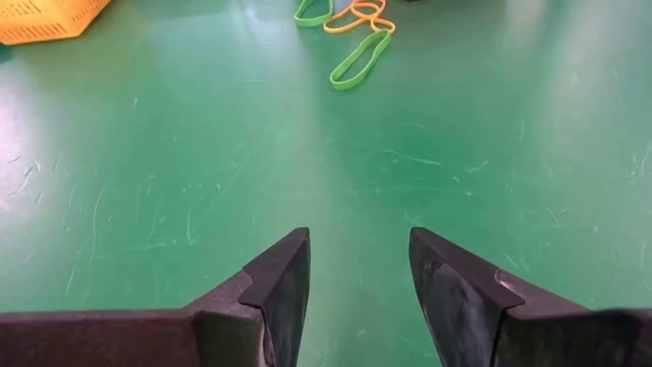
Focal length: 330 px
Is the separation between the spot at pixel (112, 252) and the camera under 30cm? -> yes
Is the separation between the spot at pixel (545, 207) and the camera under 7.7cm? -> no
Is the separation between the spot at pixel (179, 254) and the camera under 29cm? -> yes
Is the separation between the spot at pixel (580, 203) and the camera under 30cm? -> yes
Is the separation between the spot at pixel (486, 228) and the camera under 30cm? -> yes
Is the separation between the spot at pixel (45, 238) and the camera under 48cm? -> yes
